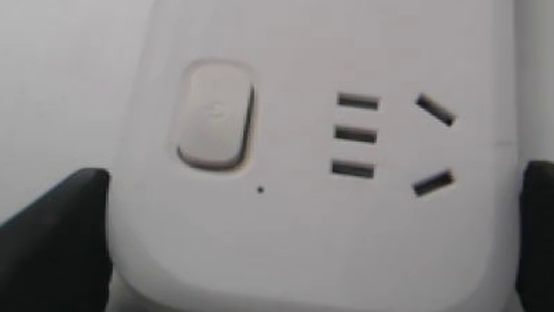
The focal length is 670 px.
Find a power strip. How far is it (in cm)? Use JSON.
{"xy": [315, 184], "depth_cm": 11.2}
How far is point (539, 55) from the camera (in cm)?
16.4
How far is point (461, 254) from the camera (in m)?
0.110
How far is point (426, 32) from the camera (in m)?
0.128
